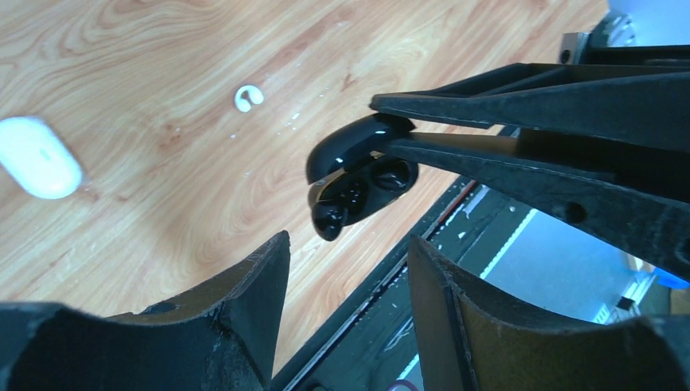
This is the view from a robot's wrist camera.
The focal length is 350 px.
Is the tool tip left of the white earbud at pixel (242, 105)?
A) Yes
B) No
B
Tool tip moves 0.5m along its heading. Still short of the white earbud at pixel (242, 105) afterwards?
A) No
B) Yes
A
